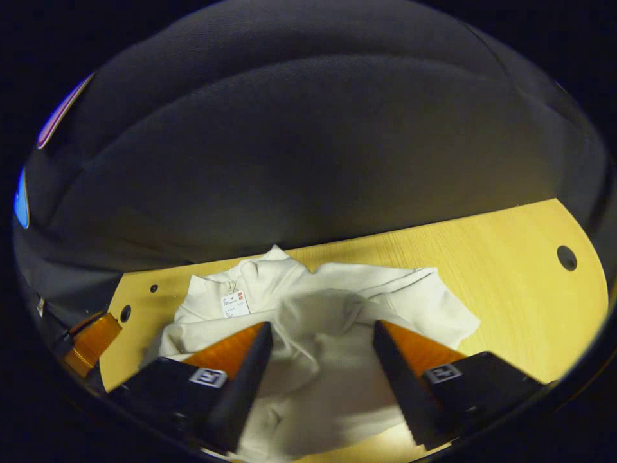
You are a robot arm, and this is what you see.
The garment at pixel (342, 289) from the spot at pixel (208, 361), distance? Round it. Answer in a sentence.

The direct distance between the garment at pixel (342, 289) and the spot at pixel (208, 361) works out to 17 centimetres.

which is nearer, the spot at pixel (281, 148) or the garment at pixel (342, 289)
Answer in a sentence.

In this photo, of the spot at pixel (281, 148) and the garment at pixel (342, 289), the one closer to the camera is the spot at pixel (281, 148).

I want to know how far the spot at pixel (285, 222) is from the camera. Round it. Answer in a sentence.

The camera sees the spot at pixel (285, 222) at a depth of 24 centimetres.

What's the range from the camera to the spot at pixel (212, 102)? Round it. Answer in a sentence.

The distance from the camera to the spot at pixel (212, 102) comes out to 10 centimetres.

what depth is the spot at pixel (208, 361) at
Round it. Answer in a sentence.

The spot at pixel (208, 361) has a depth from the camera of 8 centimetres.

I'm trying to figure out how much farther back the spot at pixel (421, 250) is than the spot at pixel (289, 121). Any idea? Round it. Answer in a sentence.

With the spot at pixel (289, 121) set to zero depth, the spot at pixel (421, 250) sits at 12 centimetres.

